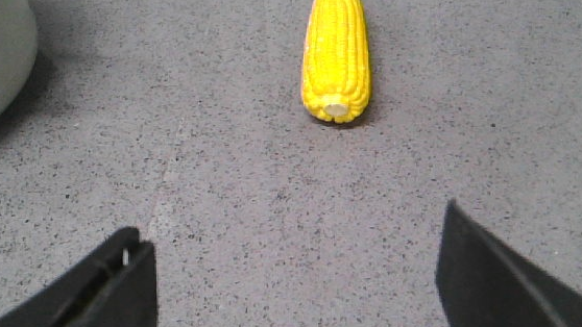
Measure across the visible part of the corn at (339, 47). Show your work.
Physical size ≈ 4.8 cm
Edges: (304, 46), (367, 49)
Apparent size = √((367 - 304)² + (49 - 46)²) = 63 px
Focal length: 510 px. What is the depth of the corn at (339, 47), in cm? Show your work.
Depth = focal length × physical size / apparent size = 510 × 4.8 / 63 = 38.9 cm
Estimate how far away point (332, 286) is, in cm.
30.0
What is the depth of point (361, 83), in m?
0.368
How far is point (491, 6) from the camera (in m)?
0.491
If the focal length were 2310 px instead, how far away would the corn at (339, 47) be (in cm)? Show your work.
Depth = focal length × physical size / apparent size = 2310 × 4.8 / 63 = 176.0 cm
